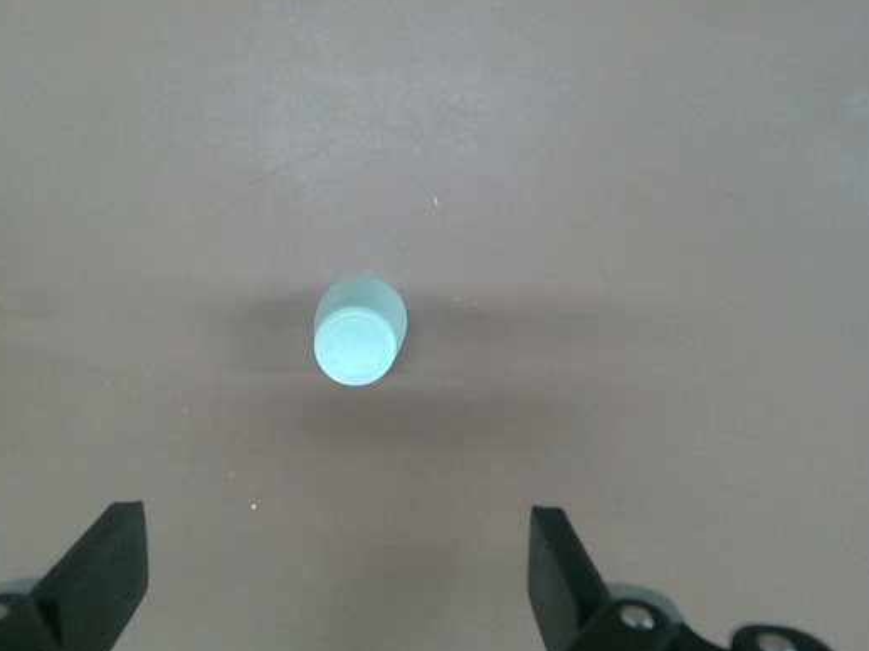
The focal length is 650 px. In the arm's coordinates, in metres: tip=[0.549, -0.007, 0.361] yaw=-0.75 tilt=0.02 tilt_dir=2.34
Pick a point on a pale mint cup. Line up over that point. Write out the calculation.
Pale mint cup: at (358, 335)
Spot straight below the gripper: (374, 326)
Gap right in the picture ≈ -0.011 m
Gap up in the picture ≈ -0.007 m
Picture right, in the arm's axes = (cos(yaw), sin(yaw)) = (cos(-0.75), sin(-0.75)) = (0.732, -0.682)
Picture up, in the arm's axes = (-sin(yaw), cos(yaw)) = (0.682, 0.732)
Move = gap right · picture right + gap up · picture up = -0.011 · (0.732, -0.682) + (-0.007) · (0.682, 0.732) = (-0.013, 0.002) m
New position = tip + move = (0.549, -0.007) + (-0.013, 0.002) = (0.536, -0.005) m
Distance to move = √((-0.013)² + 0.002²) = 0.013 m
Lined up to begin with (within 0.02 m)? 0.013 < 0.02, so yes
